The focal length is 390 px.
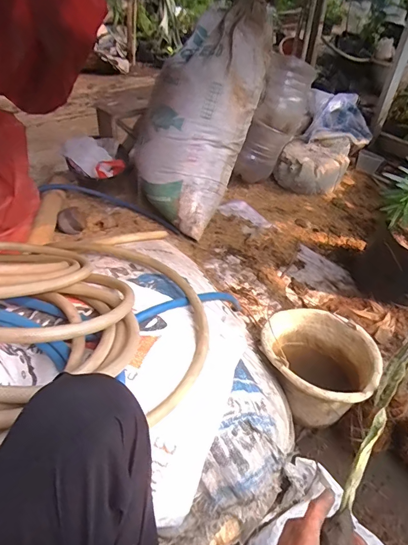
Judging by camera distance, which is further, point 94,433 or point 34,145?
point 34,145

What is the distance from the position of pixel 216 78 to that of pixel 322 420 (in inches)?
38.20

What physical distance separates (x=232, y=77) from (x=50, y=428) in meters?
1.141

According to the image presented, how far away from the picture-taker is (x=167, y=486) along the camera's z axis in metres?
0.545

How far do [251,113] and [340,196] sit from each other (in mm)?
524

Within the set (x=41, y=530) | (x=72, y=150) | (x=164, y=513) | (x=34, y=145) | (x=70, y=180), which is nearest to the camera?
(x=41, y=530)

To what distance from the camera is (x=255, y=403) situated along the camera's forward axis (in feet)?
2.215

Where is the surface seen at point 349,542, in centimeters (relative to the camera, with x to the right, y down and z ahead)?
(15.5, 28.8, 41.8)

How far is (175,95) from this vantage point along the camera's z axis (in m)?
1.228

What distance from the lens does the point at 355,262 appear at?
1.259m

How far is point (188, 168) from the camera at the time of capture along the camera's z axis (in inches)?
50.99

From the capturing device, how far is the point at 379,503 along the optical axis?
746 millimetres

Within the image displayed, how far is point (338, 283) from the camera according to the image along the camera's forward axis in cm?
122.2

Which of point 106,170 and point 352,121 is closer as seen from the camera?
point 106,170

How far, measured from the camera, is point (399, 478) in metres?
0.767

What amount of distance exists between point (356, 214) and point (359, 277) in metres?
0.343

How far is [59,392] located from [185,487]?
281mm

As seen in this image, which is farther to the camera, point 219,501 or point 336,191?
point 336,191

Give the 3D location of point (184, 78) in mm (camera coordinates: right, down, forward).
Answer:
(-60, -602, 1206)

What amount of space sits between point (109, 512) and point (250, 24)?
126.7cm

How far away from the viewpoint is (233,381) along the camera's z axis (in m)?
0.676

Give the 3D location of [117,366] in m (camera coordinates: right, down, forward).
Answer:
(-0.123, 0.133, 0.553)

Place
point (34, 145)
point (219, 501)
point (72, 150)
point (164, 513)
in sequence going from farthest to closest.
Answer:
point (34, 145), point (72, 150), point (219, 501), point (164, 513)
